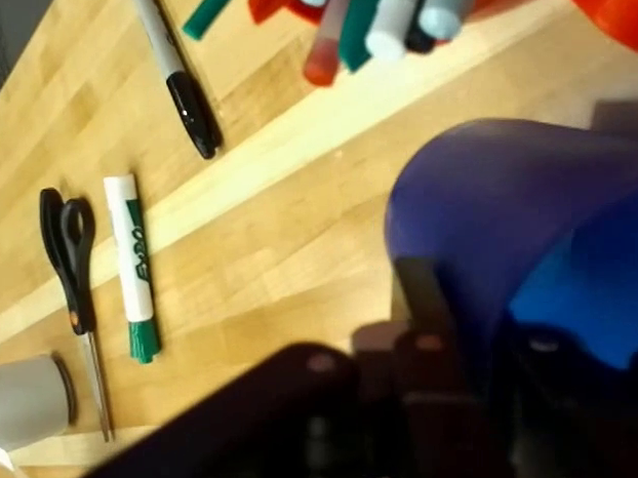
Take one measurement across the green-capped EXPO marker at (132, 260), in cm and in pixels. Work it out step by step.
True size: about 11.7 cm
Opposite edges: (119, 175), (148, 362)
Size in pixels = sqrt((148 - 119)^2 + (362 - 175)^2) = 189 px
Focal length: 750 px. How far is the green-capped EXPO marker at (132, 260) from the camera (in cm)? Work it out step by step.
Distance from the camera = focal length * true size / size in pixels = 750 * 11.7 / 189 = 46.4 cm
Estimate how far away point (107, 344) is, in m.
0.548
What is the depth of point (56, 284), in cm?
62.2
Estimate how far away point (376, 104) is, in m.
0.295
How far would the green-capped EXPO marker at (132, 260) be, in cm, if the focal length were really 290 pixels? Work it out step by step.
Distance from the camera = focal length * true size / size in pixels = 290 * 11.7 / 189 = 18.0 cm
